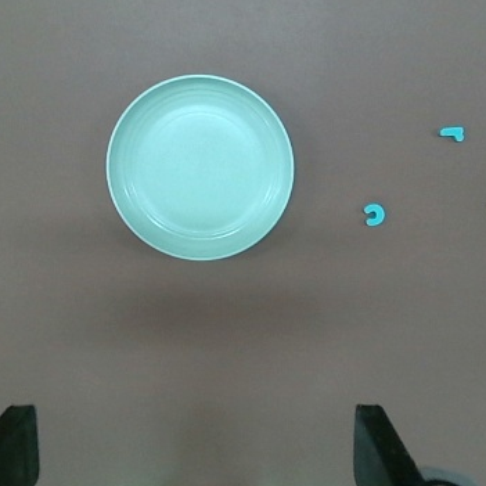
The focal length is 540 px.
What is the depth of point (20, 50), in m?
0.565
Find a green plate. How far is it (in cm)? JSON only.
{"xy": [201, 162], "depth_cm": 58.5}
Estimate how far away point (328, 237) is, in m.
0.611
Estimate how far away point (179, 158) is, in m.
0.584
